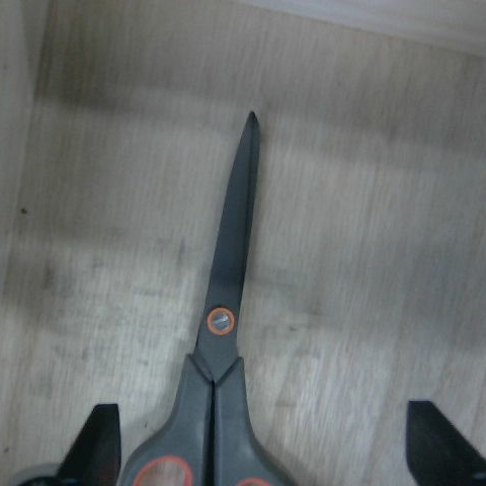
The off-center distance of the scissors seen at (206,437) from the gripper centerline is 1.9 centimetres to the left.
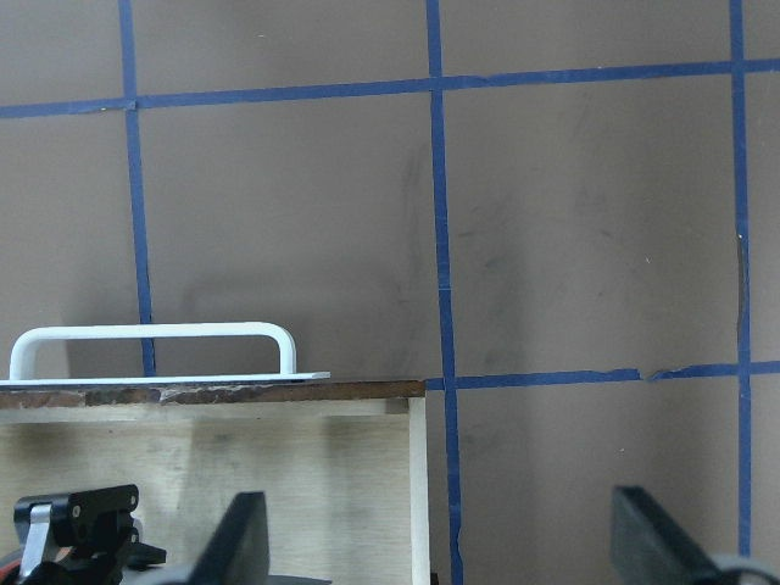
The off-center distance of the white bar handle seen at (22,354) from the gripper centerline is 23.2 centimetres to the left.
